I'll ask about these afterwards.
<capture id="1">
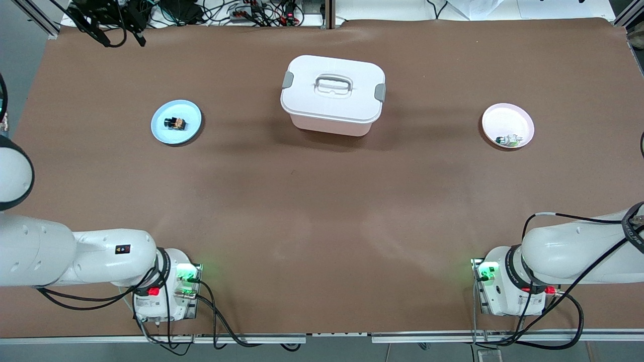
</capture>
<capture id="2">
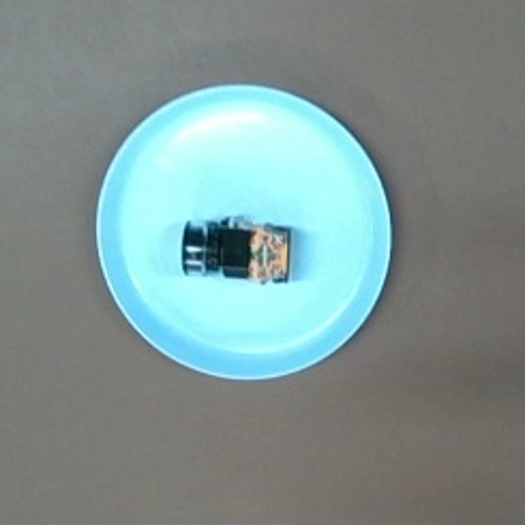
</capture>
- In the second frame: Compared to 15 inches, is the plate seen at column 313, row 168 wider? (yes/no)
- no
